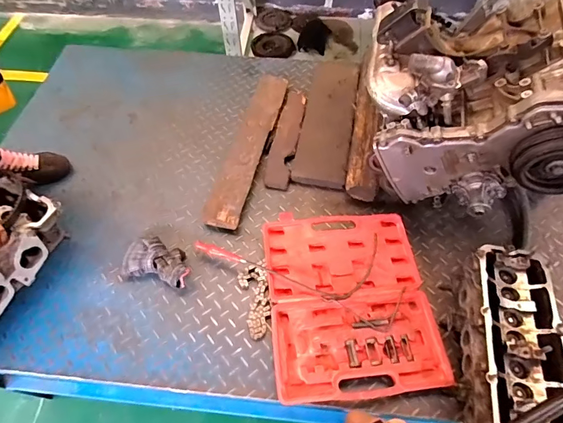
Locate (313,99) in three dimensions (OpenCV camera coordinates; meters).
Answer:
(0.101, -0.350, 1.165)

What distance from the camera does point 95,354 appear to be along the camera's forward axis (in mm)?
788

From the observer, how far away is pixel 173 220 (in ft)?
3.136

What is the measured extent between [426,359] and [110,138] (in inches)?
40.56

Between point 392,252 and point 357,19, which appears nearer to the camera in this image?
point 392,252

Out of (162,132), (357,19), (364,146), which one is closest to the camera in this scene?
(364,146)

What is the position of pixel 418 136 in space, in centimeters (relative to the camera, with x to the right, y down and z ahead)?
(28.2, -15.5, 76.8)

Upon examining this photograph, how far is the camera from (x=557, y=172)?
684 mm

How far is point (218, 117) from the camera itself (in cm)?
116.6

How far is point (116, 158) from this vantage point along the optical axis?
108.4 centimetres

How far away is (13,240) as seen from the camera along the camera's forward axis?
2.546 feet

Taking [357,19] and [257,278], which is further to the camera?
[357,19]

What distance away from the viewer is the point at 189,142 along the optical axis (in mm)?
1107

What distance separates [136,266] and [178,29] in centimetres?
208.9

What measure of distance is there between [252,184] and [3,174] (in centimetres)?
58.1

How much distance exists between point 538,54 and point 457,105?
0.163m

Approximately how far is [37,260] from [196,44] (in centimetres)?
208.2

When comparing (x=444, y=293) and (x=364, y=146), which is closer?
(x=444, y=293)

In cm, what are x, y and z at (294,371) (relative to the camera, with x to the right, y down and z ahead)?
(2.6, 31.9, 74.2)

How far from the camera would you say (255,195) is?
1.006 metres

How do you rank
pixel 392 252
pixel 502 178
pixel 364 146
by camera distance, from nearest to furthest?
pixel 502 178
pixel 392 252
pixel 364 146

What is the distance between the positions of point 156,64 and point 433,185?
0.986 meters

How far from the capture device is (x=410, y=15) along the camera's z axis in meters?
0.752
